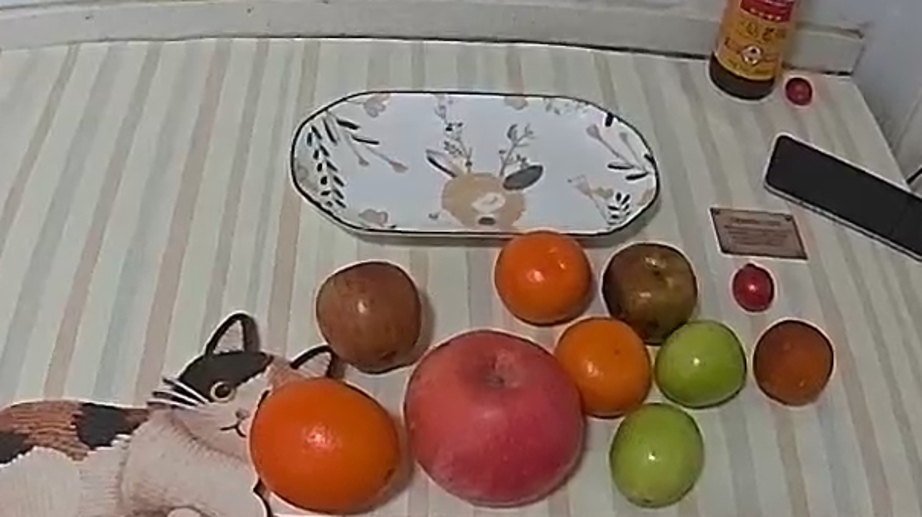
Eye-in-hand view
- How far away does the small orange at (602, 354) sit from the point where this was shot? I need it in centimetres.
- 55.0 centimetres
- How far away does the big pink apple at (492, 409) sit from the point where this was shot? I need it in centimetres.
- 49.6 centimetres
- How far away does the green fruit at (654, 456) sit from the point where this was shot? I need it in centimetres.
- 51.5 centimetres
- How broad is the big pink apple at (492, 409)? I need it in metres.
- 0.100 metres
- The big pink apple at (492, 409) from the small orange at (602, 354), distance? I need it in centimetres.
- 9.8 centimetres
